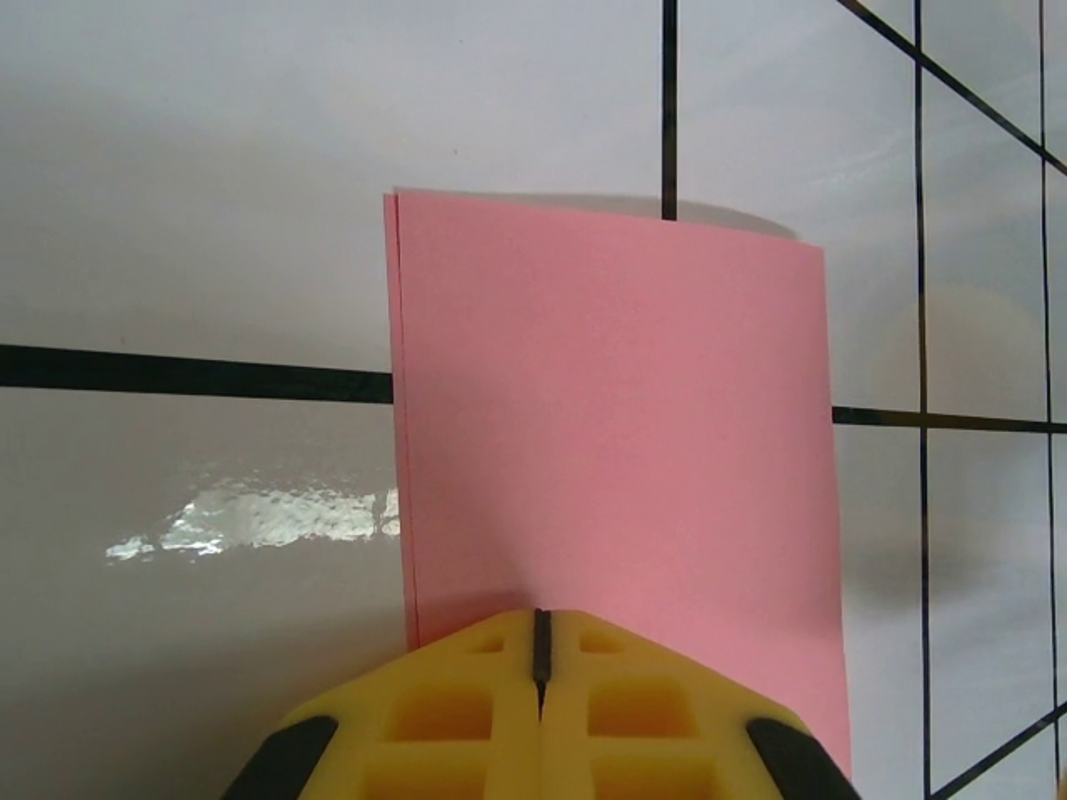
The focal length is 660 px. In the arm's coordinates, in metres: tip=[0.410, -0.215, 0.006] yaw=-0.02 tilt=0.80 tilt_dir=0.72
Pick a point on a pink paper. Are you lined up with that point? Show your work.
Pink paper: at (617, 437)
Spot straight below the gripper: (523, 636)
Gap right in the image ≈ 0.018 m
Gap up in the image ≈ 0.029 m
Image right, in the arm's axes = (cos(yaw), sin(yaw)) = (cos(-0.02), sin(-0.02)) = (1.000, -0.020)
Image up, in the arm's axes = (-sin(yaw), cos(yaw)) = (0.020, 1.000)
Move = gap right × image right + gap up × image up = 0.018 × (1.000, -0.020) + 0.029 × (0.020, 1.000) = (0.019, 0.029) m
New position = tip + move = (0.410, -0.215) + (0.019, 0.029) = (0.429, -0.186) m
Distance to move = √(0.019² + 0.029²) = 0.035 m
Lined up (within 0.02 m)? 0.035 ≥ 0.02, so no
